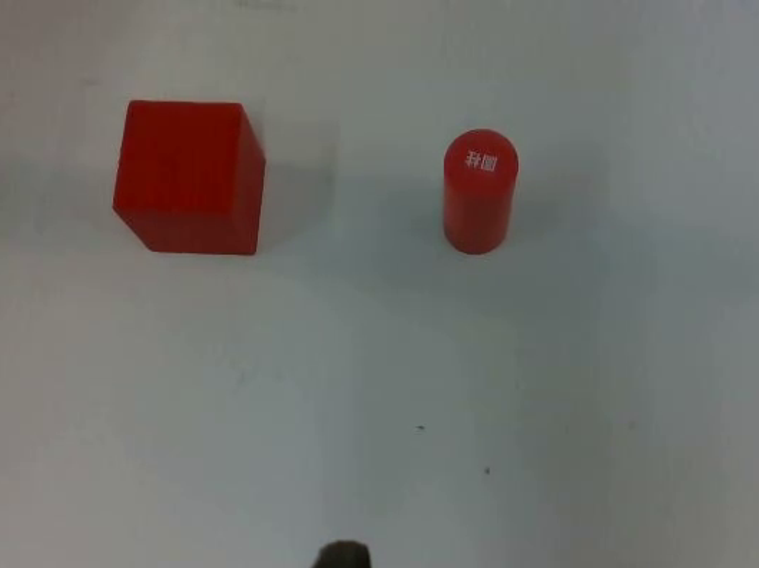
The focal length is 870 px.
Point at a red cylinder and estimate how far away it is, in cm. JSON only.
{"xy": [481, 160], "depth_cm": 33.6}
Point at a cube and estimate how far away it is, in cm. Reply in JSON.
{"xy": [188, 193], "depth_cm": 35.5}
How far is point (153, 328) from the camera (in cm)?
39.1
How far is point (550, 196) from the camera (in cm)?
40.0
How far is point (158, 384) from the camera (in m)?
0.38
